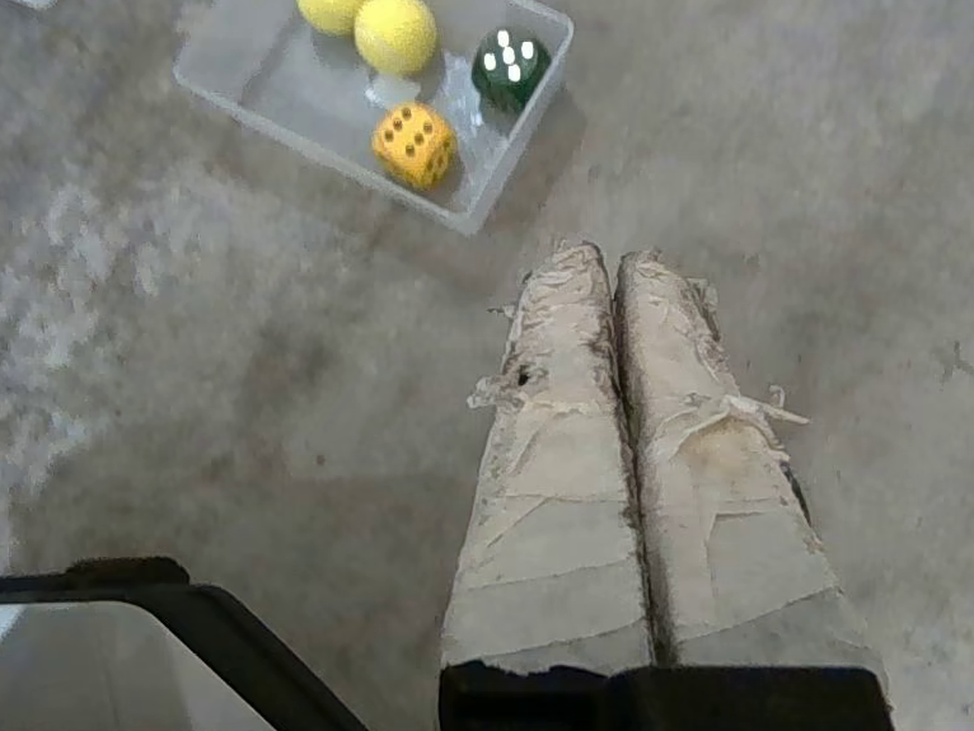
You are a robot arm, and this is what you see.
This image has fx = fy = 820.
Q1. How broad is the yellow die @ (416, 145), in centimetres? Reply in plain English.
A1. 6.7 cm

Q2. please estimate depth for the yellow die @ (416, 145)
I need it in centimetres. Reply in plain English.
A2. That's 63.5 cm.

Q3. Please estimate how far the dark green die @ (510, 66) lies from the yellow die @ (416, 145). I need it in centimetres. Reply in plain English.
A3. Just about 9.6 cm.

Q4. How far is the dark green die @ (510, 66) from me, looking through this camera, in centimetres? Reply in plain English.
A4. Maybe 64.0 cm.

